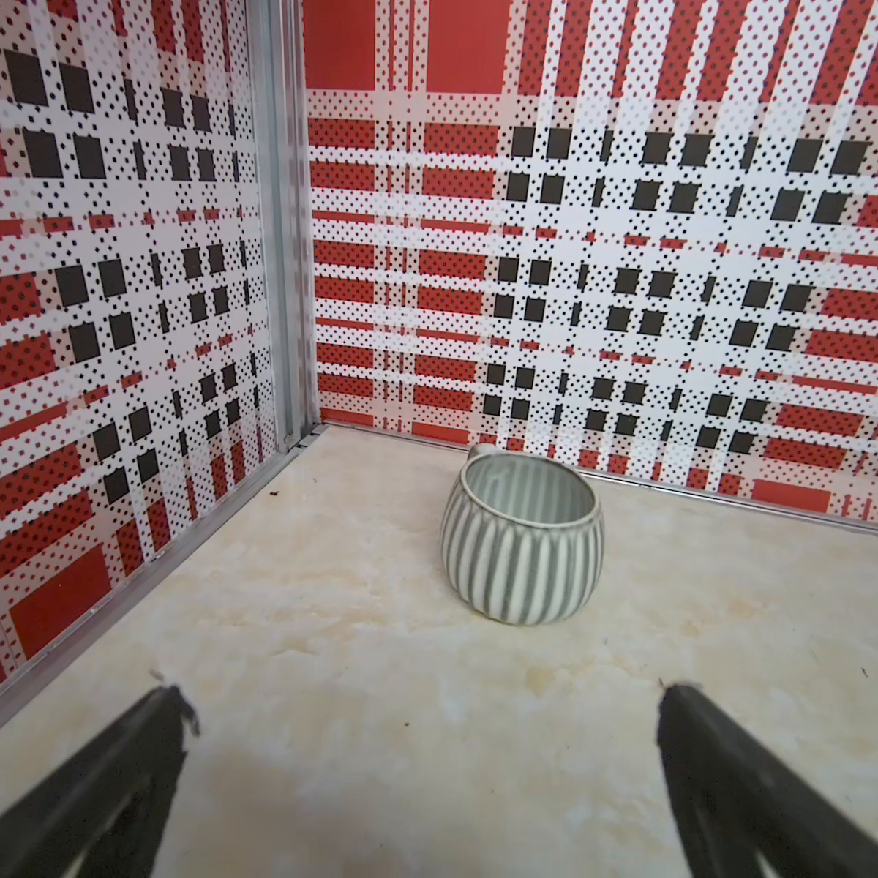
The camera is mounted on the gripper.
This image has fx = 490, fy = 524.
> If this image were displayed normally, would the red segment at (42, 614) show up on the right or left half?
Options: right | left
left
> Is the red segment at (42, 614) closer to the image's right edge than to its left edge?
Options: no | yes
no
